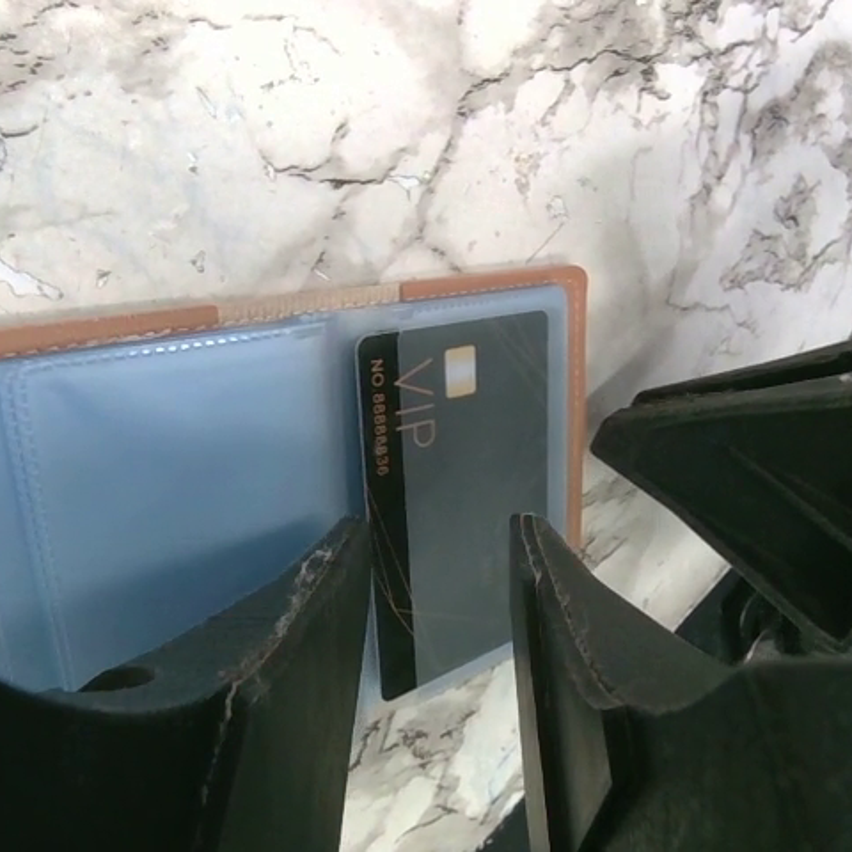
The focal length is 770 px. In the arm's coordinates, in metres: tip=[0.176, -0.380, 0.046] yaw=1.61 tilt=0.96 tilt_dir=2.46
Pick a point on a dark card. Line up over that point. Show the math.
Dark card: pixel (449, 377)
Where the gripper would land: (370, 505)
Error right in the image ≈ 0.023 m
Error up in the image ≈ 0.026 m
Image right, in the arm's axes = (cos(yaw), sin(yaw)) = (cos(1.61), sin(1.61)) = (-0.039, 0.999)
Image up, in the arm's axes = (-sin(yaw), cos(yaw)) = (-0.999, -0.039)
Move = error right * image right + error up * image up = 0.023 * (-0.039, 0.999) + 0.026 * (-0.999, -0.039) = (-0.027, 0.022) m
New position = tip + move = (0.176, -0.380) + (-0.027, 0.022) = (0.149, -0.358) m
Length of the move = sqrt((-0.027)^2 + 0.022^2) = 0.035 m
Lined up before the move (within 0.02 m)? 0.035 >= 0.02, so no
